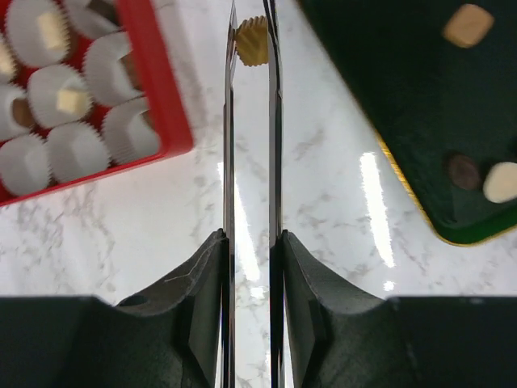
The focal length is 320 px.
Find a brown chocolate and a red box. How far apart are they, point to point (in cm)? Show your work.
Brown chocolate: at (462, 169), depth ≈ 26.4 cm
Red box: at (137, 16), depth ≈ 27.8 cm
Offset across the image ≈ 31.1 cm
Depth offset = 27.8 - 26.4 = 1.4 cm
Total distance = √(offset across the image² + depth offset²) = √(31.1² + 1.4²) = 31.1 cm
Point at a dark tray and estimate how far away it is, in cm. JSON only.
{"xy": [437, 99], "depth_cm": 27.1}
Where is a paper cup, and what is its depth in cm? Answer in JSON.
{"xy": [77, 151], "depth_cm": 36.2}
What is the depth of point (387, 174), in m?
0.30
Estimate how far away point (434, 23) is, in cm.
26.0
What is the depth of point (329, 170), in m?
0.31
